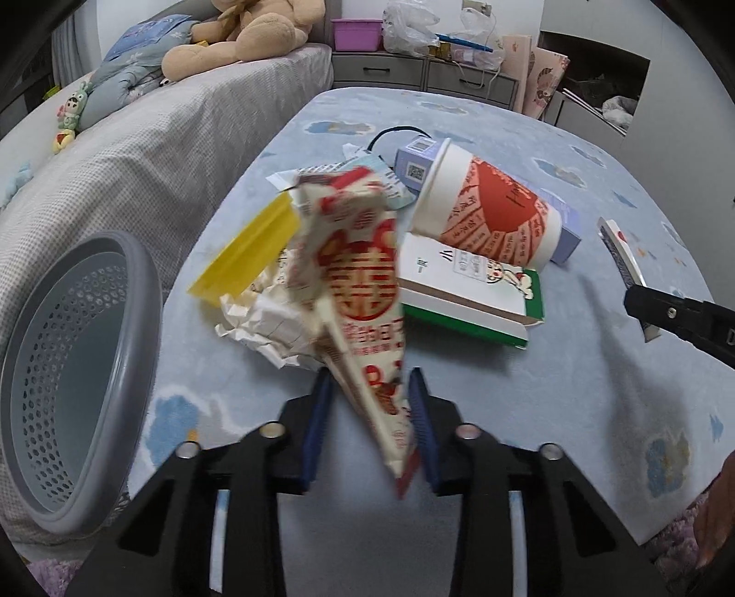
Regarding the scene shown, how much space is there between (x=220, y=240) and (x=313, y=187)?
0.135 metres

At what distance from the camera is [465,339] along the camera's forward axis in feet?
0.476

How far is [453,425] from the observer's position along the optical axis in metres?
0.083

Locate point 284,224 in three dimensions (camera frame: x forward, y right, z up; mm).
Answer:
(120, -38, 41)

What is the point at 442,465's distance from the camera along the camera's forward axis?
0.067 meters

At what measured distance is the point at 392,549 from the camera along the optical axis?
0.291ft

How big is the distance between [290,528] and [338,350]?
8.2 cm

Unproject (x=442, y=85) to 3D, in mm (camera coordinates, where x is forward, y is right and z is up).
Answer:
(1022, 360, 1126)

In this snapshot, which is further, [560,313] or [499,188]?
[560,313]

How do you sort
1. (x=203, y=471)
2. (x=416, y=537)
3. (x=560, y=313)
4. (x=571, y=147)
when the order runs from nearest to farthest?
(x=203, y=471) < (x=416, y=537) < (x=560, y=313) < (x=571, y=147)

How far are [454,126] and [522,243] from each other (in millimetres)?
297

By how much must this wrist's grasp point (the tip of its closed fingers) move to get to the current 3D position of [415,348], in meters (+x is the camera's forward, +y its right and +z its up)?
(0.011, 0.023, 0.017)

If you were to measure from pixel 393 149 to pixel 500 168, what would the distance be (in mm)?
119

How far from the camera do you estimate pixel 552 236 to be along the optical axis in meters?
0.127

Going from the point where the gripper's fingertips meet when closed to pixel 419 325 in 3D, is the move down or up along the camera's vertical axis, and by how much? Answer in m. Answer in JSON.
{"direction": "up", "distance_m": 0.029}

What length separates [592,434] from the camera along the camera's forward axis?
113 millimetres

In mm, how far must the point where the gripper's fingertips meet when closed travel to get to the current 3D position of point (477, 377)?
55

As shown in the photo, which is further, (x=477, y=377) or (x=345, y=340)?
(x=477, y=377)

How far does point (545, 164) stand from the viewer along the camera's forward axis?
0.286 meters

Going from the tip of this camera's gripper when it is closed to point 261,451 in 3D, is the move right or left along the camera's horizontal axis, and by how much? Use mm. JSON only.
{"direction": "left", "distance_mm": 30}

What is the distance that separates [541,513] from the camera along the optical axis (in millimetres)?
49

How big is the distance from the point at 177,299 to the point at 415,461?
0.546ft

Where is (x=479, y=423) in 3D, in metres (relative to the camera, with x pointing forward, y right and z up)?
(0.121, 0.053, -0.052)

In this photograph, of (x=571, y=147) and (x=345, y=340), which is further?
(x=571, y=147)

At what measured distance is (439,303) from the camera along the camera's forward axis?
0.124 metres

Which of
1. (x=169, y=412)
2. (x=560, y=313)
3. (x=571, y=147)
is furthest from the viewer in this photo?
(x=571, y=147)

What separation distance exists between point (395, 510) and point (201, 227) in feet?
1.758
